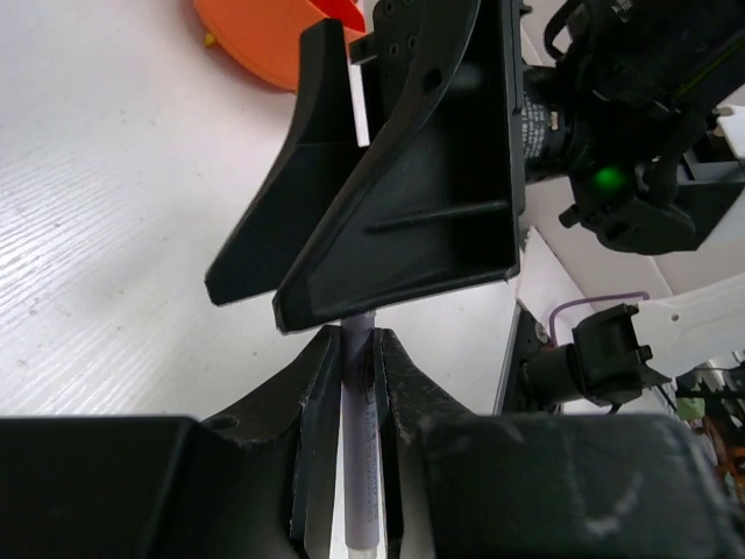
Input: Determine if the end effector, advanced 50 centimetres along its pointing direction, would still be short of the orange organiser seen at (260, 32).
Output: no
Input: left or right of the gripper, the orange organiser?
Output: left
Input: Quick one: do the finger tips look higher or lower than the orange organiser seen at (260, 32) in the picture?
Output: lower
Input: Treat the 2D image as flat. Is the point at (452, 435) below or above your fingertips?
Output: below
